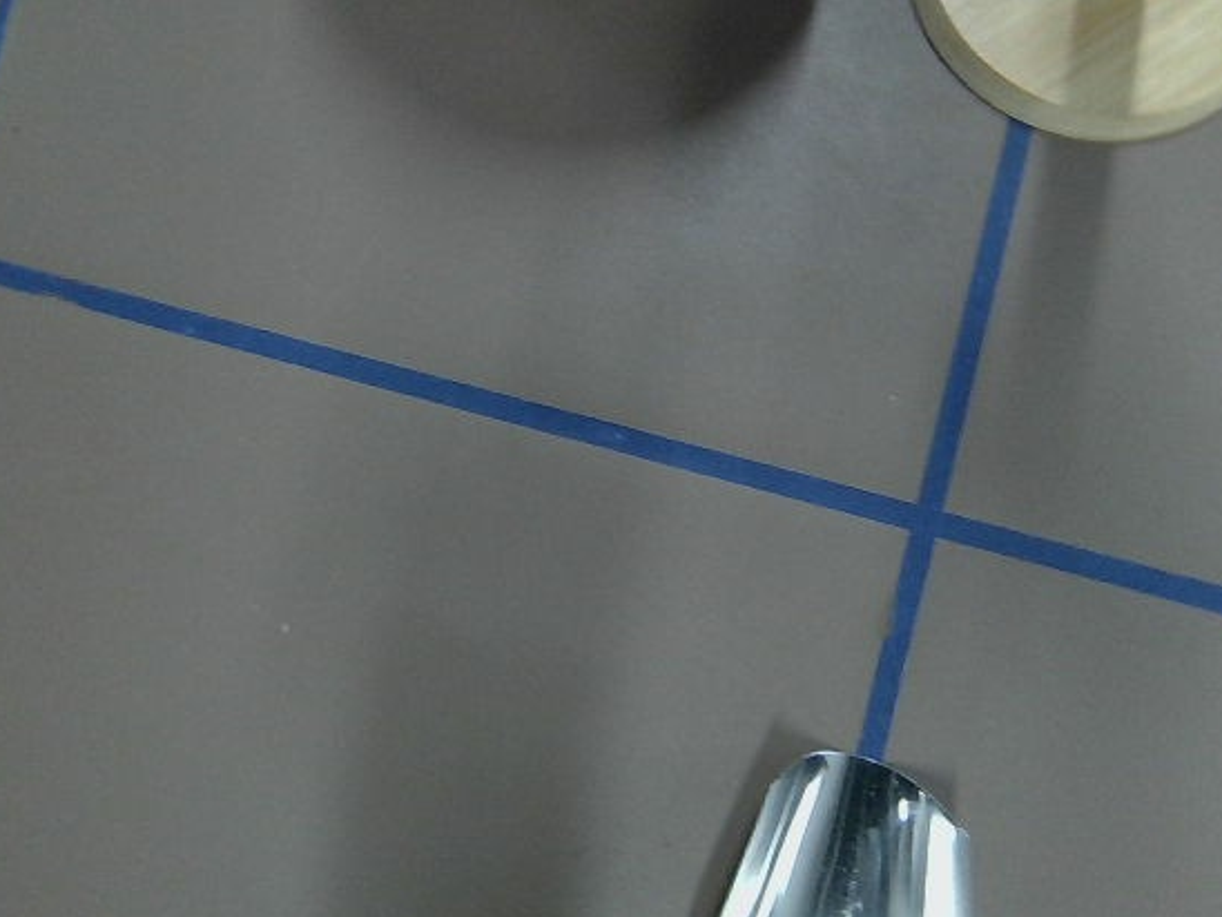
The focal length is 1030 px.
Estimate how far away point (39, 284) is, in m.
0.40
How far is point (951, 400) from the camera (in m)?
0.39
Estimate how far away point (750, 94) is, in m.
0.40
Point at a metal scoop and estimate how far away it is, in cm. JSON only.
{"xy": [848, 898], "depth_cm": 35.2}
